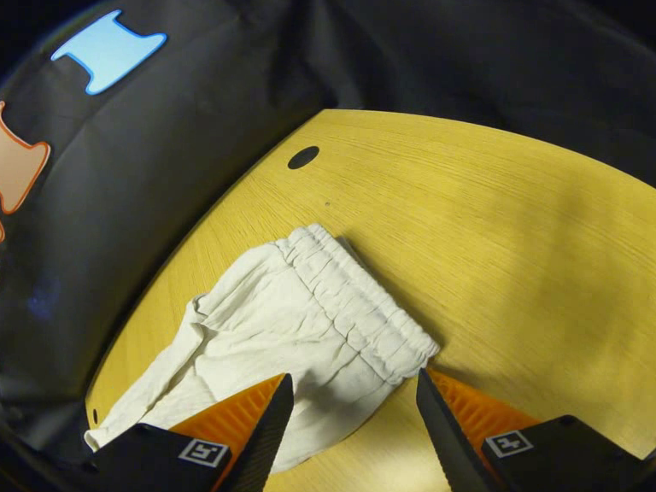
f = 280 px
What's the z-distance of the trousers at pixel (278, 327) from the camera in meters? Roughly is fine.
=> 0.19 m
Is the camera closer to the spot at pixel (465, 371) than to the spot at pixel (149, 371)? (Y/N)
=> Y
What's the distance to the spot at pixel (312, 348) from the camera position in meters? Roughly is fine.
=> 0.17 m
Find the distance between the spot at pixel (420, 415) and the camera. Use meters. Roughly is fine.
=> 0.12 m
Estimate how far the trousers at pixel (278, 327) lies from the spot at pixel (149, 371) in the physical scene. Use meters. Roughly is fine.
=> 0.25 m
What's the camera depth reading for the spot at pixel (451, 74) in meters? Roughly is fine.
=> 0.44 m
Given 0.7 m, is the spot at pixel (435, 70) nearer the camera than that? (Y/N)
=> Y
I'd like the distance from the camera to the spot at pixel (227, 137). Use meters. Roughly is fine.
=> 0.42 m
